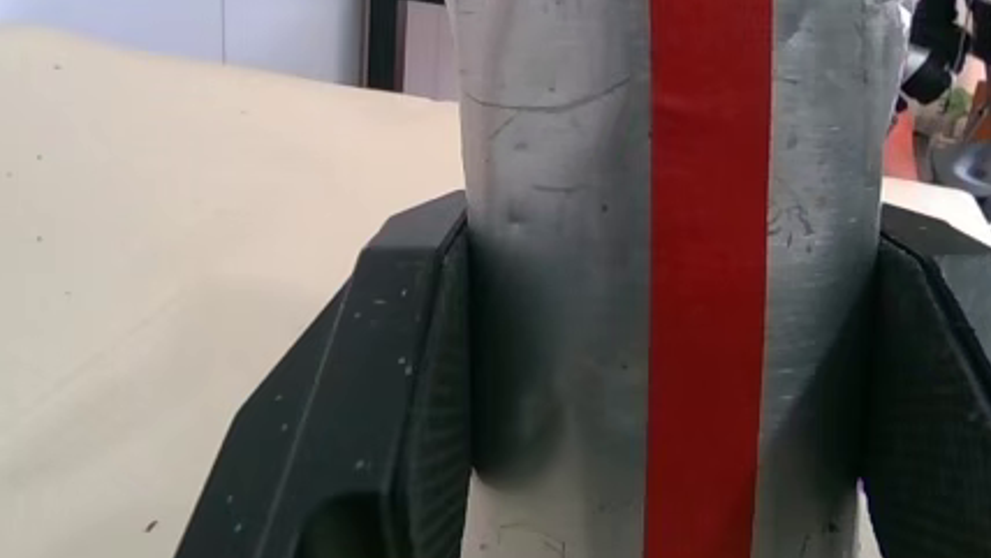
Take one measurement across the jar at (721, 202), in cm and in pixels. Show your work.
Real size: about 3.6 cm
Endpoints: (471, 202), (878, 202)
Apparent size = 878 - 471 = 407 px
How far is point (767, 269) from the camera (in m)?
0.073
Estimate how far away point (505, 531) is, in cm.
8.4
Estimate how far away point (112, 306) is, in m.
0.403
